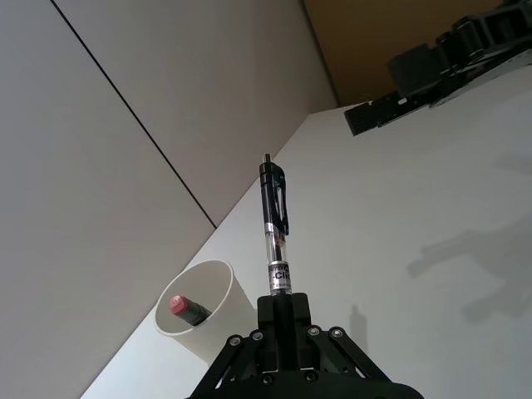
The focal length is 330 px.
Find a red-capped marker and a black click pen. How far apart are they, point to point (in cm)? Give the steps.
Red-capped marker: pixel (189, 311), depth ≈ 25.3 cm
Black click pen: pixel (272, 174), depth ≈ 19.8 cm
Offset across the image ≈ 12.0 cm
Depth offset = 25.3 - 19.8 = 5.5 cm
Total distance = √(offset across the image² + depth offset²) = √(12.0² + 5.5²) = 13.2 cm
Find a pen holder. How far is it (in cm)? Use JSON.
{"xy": [209, 283], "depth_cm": 35.0}
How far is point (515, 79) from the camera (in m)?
0.610
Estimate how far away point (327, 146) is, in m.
0.689
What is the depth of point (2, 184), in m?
0.373
